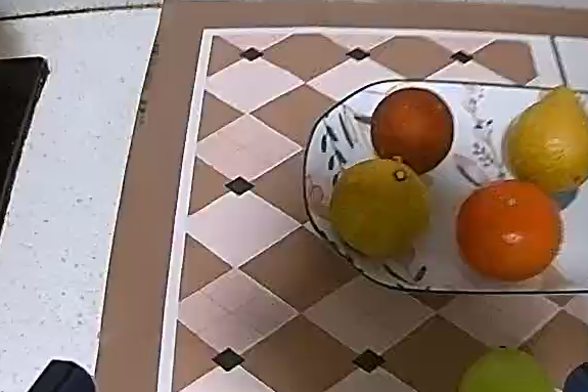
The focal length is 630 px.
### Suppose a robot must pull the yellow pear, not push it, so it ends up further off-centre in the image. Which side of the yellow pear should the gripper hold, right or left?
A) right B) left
A

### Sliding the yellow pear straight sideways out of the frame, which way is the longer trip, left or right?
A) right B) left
B

